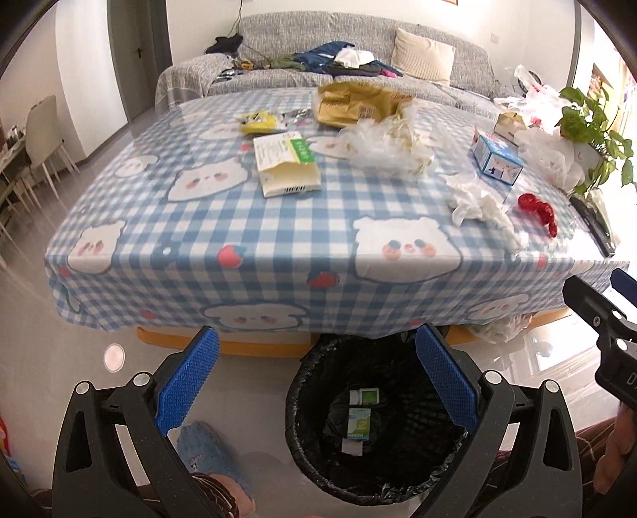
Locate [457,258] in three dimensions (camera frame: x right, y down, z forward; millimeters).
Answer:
(127, -3, 196)

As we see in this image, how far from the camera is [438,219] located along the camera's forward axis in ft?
0.736

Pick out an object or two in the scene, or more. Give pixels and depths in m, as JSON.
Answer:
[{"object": "blue milk carton", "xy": [498, 159], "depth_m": 0.272}, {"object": "yellow wrapper", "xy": [259, 122], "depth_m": 0.317}, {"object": "brown bag", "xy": [358, 102], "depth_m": 0.332}, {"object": "green-and-white box", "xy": [287, 165], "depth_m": 0.235}, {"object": "black-lined trash bin", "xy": [319, 446], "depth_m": 0.308}, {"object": "blue checked tablecloth", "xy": [239, 223], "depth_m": 0.213}]

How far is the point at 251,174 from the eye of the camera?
10.39 inches

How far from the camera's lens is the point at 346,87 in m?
0.313

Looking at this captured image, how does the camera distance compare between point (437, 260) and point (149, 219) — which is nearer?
point (437, 260)

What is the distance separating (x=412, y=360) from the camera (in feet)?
1.228

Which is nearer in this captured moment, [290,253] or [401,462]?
[290,253]

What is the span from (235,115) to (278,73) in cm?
86.6

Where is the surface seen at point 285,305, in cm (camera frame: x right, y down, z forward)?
(-3.1, 4.4, 24.3)

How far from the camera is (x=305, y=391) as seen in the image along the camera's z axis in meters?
0.319

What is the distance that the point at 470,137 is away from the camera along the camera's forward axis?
0.401 metres

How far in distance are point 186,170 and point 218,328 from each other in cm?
21.5

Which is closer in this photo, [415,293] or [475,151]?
[415,293]

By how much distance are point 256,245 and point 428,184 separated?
0.210 meters

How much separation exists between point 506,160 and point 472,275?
0.221 metres

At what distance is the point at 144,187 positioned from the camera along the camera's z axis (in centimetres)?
25.8

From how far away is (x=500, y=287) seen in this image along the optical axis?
229 millimetres
